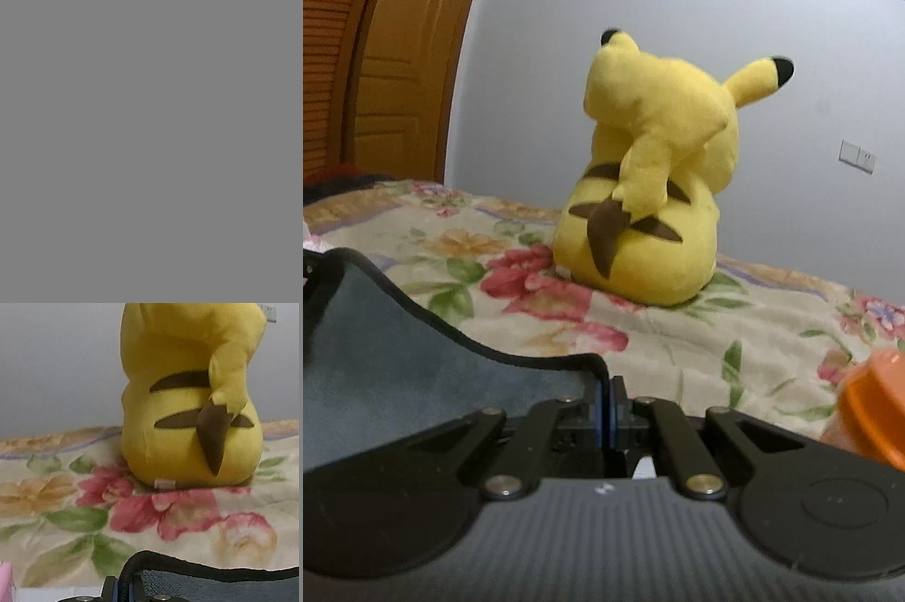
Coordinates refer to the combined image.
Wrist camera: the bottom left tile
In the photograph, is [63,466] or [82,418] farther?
[82,418]

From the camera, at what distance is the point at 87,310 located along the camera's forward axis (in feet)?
4.218

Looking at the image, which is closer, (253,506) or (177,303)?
(177,303)

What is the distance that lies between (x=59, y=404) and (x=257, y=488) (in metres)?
1.130

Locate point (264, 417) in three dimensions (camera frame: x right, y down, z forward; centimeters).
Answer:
(60.5, -20.2, 157.9)

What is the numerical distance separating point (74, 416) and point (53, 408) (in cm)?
10.7

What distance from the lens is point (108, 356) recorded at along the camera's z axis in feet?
4.479

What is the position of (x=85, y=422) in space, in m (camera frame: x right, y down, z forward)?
(-0.295, -0.145, 1.441)

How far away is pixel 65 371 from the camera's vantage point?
1.354 meters

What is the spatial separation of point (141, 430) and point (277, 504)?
0.225 metres

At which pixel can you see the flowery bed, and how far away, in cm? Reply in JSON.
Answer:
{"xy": [39, 493], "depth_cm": 45.9}

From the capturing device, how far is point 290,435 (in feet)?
2.347

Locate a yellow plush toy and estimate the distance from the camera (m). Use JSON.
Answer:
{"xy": [189, 388], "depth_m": 0.437}

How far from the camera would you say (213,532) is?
0.360 metres

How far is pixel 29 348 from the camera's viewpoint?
4.238 feet

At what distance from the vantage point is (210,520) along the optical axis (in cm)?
38.3

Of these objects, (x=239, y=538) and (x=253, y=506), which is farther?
(x=253, y=506)

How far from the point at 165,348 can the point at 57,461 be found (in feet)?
0.971

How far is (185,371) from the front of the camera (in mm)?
442
